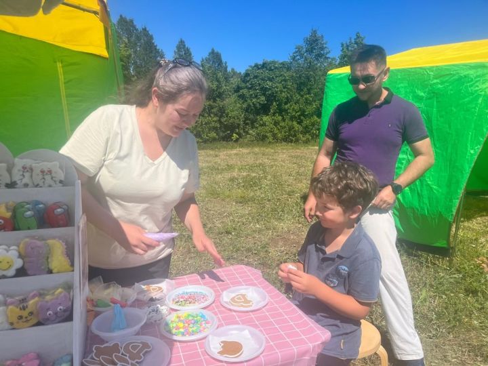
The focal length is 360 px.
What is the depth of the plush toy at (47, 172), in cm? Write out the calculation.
Endpoints: (31, 174), (64, 174)
True size ≈ 10.9 cm
Size in pixels = 64 − 31 = 33 px
Distance from the camera = focal length × true size / size in pixels = 360 × 10.9 / 33 = 118.9 cm
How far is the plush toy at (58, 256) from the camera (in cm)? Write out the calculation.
Endpoints: (56, 238), (56, 273)
True size ≈ 10.8 cm
Size in pixels = 273 − 238 = 35 px
Distance from the camera = focal length × true size / size in pixels = 360 × 10.8 / 35 = 111.1 cm
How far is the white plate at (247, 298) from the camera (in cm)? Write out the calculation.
Endpoints: (220, 298), (268, 298)
True size ≈ 21.6 cm
Size in pixels = 268 − 220 = 48 px
Distance from the camera = focal length × true size / size in pixels = 360 × 21.6 / 48 = 162.0 cm
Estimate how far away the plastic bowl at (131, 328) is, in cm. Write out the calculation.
Endpoints: (90, 328), (146, 317)
True size ≈ 21.7 cm
Size in pixels = √((146 − 90)² + (328 − 317)²) = 57 px
Distance from the camera = focal length × true size / size in pixels = 360 × 21.7 / 57 = 137.1 cm
